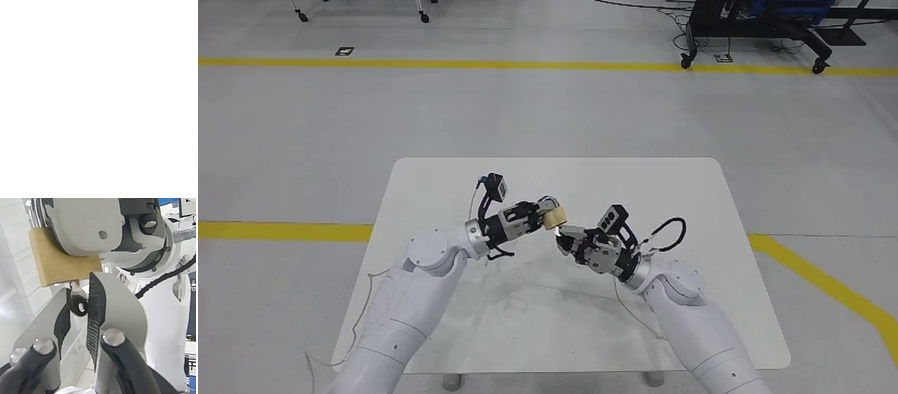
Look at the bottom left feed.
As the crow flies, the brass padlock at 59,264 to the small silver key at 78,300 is 2.5 centimeters.
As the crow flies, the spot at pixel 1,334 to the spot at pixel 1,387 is 398.7 centimeters.
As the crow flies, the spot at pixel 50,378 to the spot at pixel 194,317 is 533.9 centimeters.
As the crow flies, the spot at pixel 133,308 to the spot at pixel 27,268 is 398.3 centimeters.
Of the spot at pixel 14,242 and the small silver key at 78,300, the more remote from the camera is the spot at pixel 14,242.
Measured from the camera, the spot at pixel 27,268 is 384.0 centimeters away.
